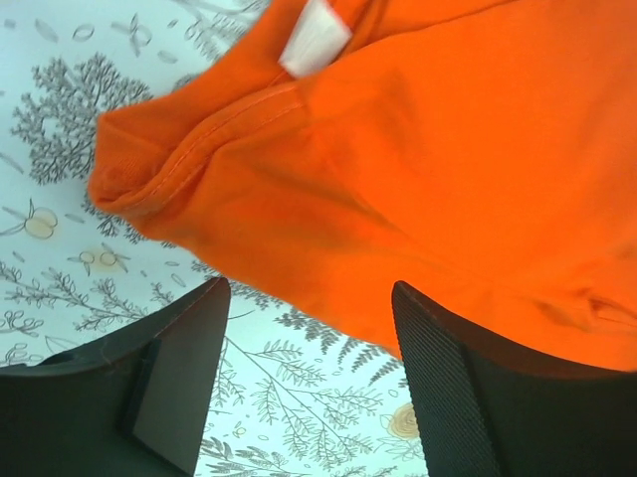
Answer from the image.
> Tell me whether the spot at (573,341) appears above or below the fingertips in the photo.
Below
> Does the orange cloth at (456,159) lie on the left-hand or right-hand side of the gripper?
Right
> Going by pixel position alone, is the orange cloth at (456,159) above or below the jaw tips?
Above
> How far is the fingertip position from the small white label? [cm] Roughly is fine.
9 centimeters
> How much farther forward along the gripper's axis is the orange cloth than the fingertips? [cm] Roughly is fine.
5 centimeters
